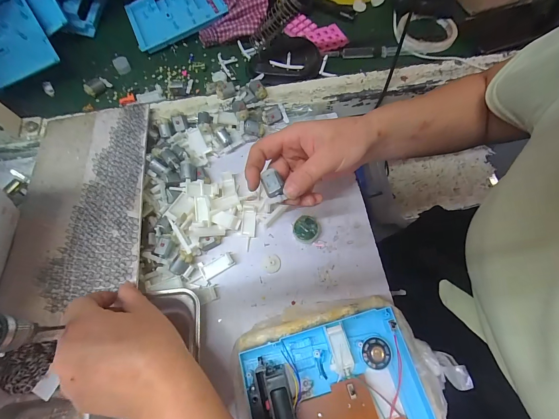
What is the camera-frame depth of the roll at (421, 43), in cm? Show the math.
Opposite edges: (393, 27), (457, 35)
True size across the view ≈ 11.2 cm
Size in the image = √((457 − 393)² + (35 − 27)²) = 64 px
Focal length ≈ 270 px
Depth = focal length × true size ÷ size in the image = 270 × 11.2 ÷ 64 = 47.2 cm
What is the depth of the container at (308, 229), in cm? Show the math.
Opposite edges: (306, 215), (306, 243)
True size across the view ≈ 3.6 cm
Size in the image = 243 − 215 = 28 px
Depth = focal length × true size ÷ size in the image = 270 × 3.6 ÷ 28 = 34.7 cm
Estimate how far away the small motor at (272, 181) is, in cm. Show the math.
Opposite edges: (271, 168), (271, 198)
True size across the view ≈ 3.0 cm
Size in the image = 198 − 168 = 30 px
Depth = focal length × true size ÷ size in the image = 270 × 3.0 ÷ 30 = 27.0 cm
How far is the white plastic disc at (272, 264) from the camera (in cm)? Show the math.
Opposite edges: (272, 254), (272, 273)
True size across the view ≈ 2.4 cm
Size in the image = 273 − 254 = 19 px
Depth = focal length × true size ÷ size in the image = 270 × 2.4 ÷ 19 = 34.1 cm
